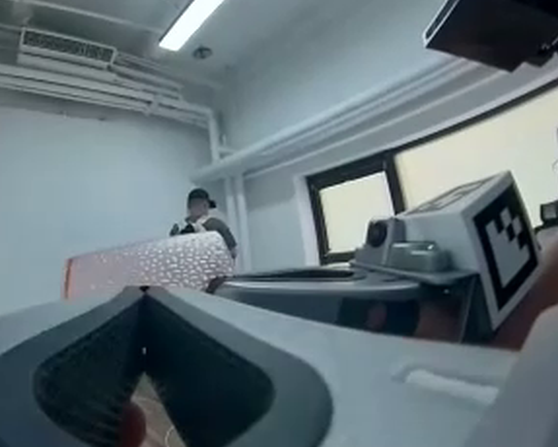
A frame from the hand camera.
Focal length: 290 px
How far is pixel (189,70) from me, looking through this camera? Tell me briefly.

Somewhere near 310 cm.

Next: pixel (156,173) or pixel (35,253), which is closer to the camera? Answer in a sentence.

Pixel (35,253) is the nearer one.

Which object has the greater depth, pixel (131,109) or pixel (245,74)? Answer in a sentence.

Pixel (245,74), it's more distant.

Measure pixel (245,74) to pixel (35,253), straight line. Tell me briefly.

Roughly 303 cm in a straight line.

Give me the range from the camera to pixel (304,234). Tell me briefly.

324 cm.

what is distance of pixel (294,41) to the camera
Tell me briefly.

Looks like 290 cm.

